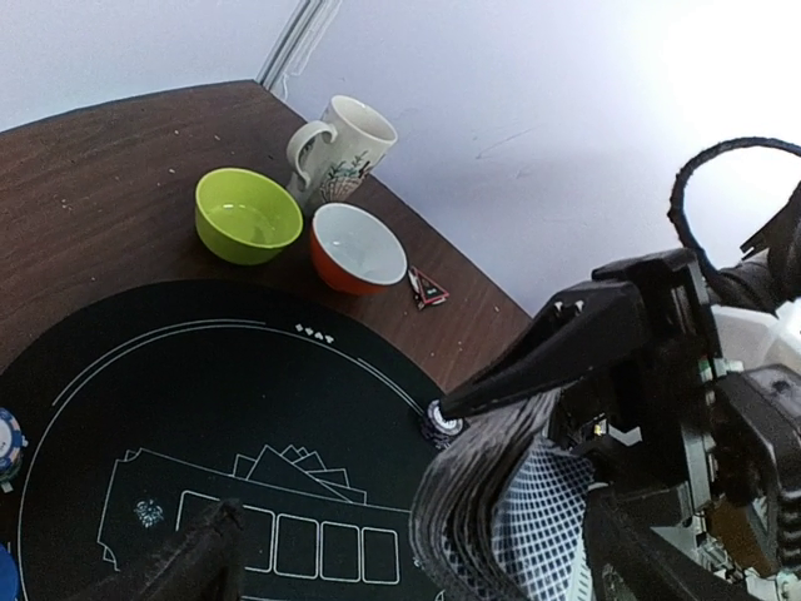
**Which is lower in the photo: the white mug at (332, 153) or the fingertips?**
In the photo, the fingertips appear lower than the white mug at (332, 153).

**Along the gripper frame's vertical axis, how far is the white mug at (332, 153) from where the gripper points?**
Move 0.062 m up.

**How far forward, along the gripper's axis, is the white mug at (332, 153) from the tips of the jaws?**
0.412 m ahead.

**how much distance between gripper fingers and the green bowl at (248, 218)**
The green bowl at (248, 218) is 0.398 m away.

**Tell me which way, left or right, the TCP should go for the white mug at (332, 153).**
Left for the white mug at (332, 153).

